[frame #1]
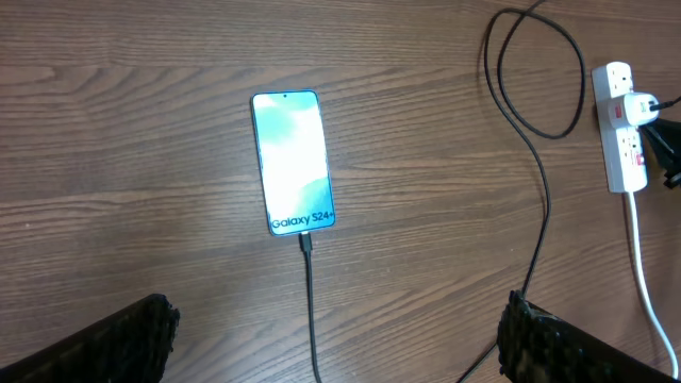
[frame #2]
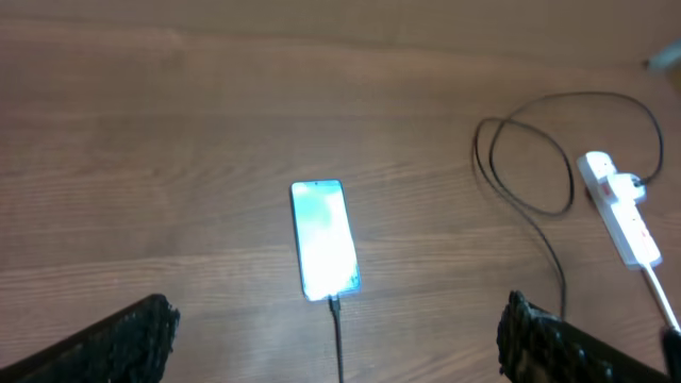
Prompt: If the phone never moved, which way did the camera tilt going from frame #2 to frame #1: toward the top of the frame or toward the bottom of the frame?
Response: toward the bottom of the frame

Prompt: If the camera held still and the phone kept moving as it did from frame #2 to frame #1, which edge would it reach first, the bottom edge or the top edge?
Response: the top edge

